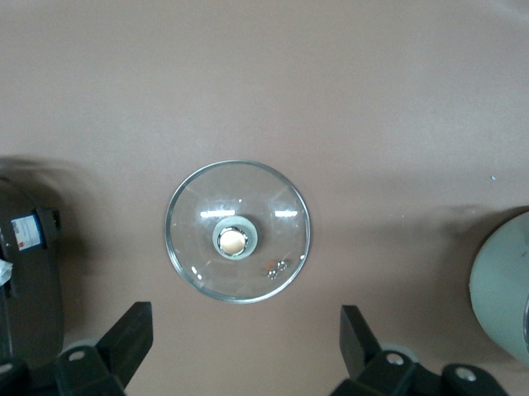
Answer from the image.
left or right to line up w/ the lid? Answer: left
Question for the scene: gripper goes 70 centimetres ahead in its facing direction — is the lid still beyond it? Reply YES or NO. Answer: NO
